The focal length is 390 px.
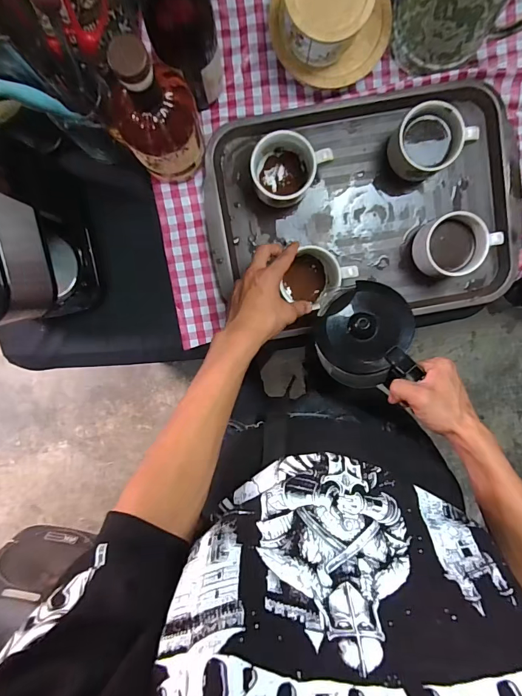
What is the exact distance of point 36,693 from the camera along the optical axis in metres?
0.20

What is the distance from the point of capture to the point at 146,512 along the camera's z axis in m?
0.31

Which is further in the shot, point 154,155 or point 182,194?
point 182,194

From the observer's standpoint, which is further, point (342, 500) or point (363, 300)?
point (363, 300)

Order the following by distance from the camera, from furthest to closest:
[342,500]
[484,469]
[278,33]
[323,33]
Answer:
[278,33]
[323,33]
[484,469]
[342,500]

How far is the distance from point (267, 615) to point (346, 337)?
1.015 feet

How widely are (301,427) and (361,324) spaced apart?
0.14 meters

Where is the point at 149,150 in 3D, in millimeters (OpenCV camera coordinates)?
(-123, -217, 436)

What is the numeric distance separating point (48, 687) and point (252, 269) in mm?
374

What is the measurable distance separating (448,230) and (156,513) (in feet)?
1.60

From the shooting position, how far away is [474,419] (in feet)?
1.35

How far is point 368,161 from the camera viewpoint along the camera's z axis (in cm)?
55.7

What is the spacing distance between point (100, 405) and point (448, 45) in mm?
1222

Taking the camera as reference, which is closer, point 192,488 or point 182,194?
point 192,488

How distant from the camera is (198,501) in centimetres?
34.6

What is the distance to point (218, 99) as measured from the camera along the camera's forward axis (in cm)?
54.2

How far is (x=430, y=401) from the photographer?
1.346 ft

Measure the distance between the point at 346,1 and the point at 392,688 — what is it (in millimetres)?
596

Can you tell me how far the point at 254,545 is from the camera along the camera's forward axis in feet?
0.91

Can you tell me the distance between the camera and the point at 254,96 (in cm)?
53.9

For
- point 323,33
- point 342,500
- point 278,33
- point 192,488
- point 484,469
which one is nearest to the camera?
point 342,500

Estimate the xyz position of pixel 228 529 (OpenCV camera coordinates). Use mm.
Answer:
(-23, 131, 284)

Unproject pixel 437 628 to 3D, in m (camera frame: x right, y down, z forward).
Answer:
(0.103, 0.163, 0.229)
